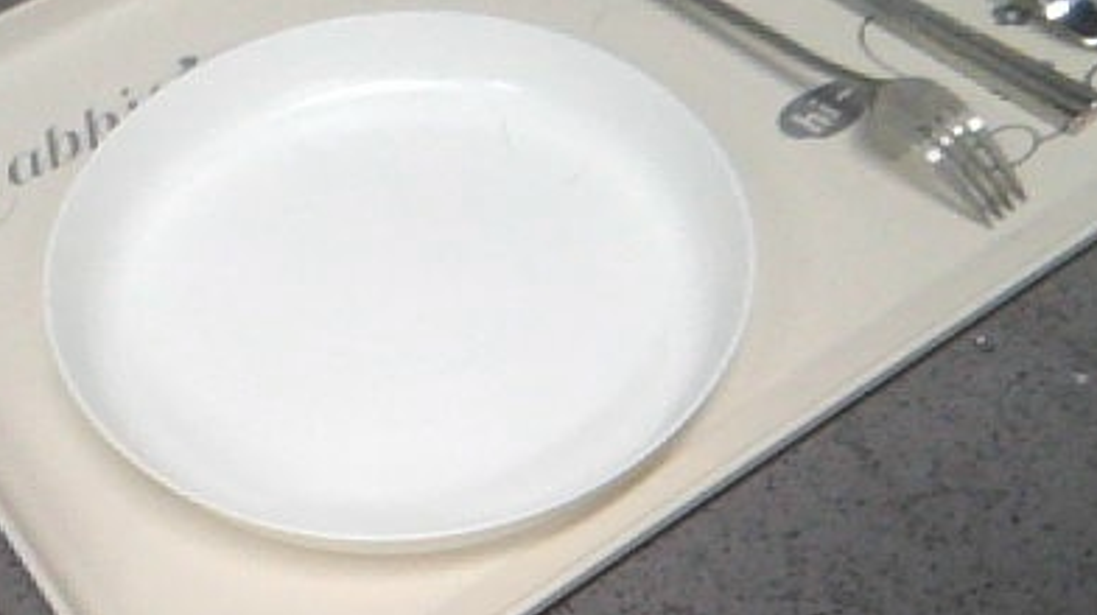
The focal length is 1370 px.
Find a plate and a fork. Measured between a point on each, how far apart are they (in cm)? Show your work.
Plate: pixel (401, 280), depth ≈ 37.1 cm
Fork: pixel (922, 127), depth ≈ 38.8 cm
Offset in the image plane ≈ 15.3 cm
Depth offset = 38.8 - 37.1 = 1.7 cm
Straight-line distance = √(offset in the image plane² + depth offset²) = √(15.3² + 1.7²) = 15.4 cm
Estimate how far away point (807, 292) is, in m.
0.359
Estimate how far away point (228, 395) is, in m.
0.353
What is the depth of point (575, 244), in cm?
37.4
